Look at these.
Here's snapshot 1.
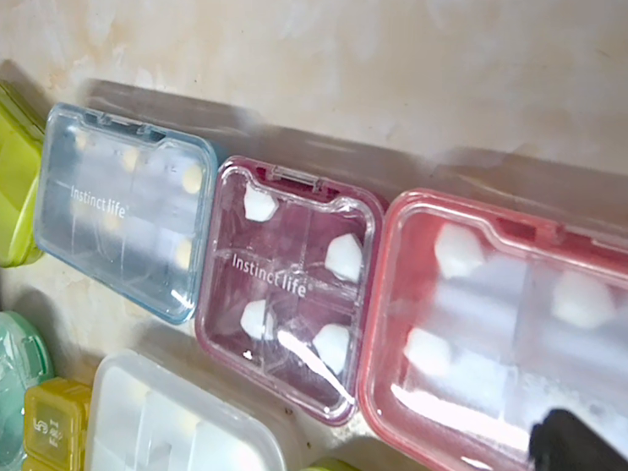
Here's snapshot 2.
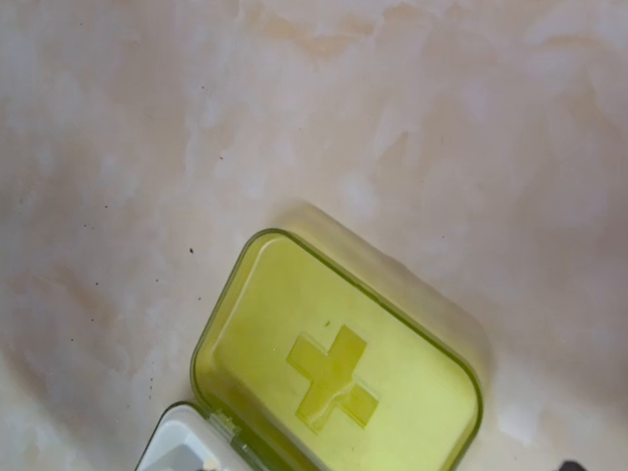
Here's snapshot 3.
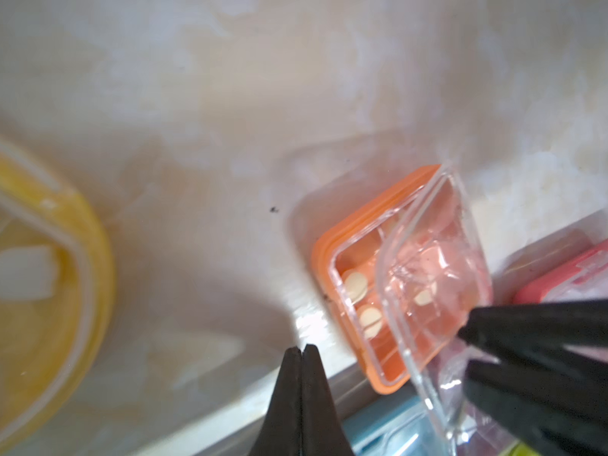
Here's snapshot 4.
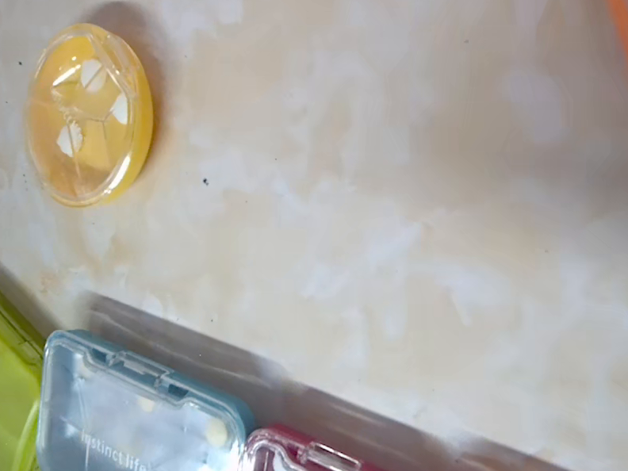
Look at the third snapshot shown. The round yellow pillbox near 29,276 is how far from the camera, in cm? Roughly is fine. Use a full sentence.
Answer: The estimated depth of the round yellow pillbox near 29,276 from the camera is 6 cm.
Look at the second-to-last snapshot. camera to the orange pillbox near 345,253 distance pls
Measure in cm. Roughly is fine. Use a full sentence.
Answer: Measured from the camera, the orange pillbox near 345,253 is 10 cm away.
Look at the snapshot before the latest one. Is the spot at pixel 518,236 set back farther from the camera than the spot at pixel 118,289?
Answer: Yes
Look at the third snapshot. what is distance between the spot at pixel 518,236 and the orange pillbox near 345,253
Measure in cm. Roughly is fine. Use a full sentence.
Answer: The orange pillbox near 345,253 lies at a distance from the spot at pixel 518,236 of about 12 cm.
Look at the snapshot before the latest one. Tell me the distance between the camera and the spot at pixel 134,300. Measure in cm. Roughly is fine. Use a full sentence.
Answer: Along the camera's viewing axis, the spot at pixel 134,300 is 8 cm out.
